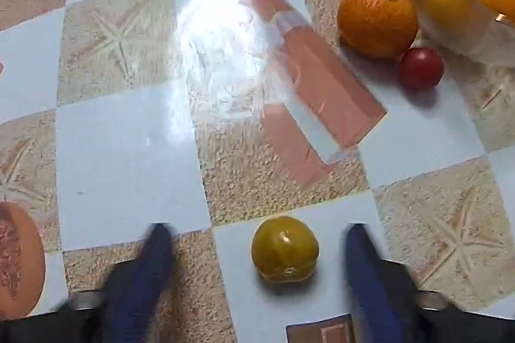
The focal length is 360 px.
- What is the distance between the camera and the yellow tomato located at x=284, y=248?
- Approximately 0.112 metres
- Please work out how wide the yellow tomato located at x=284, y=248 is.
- Approximately 0.022 metres
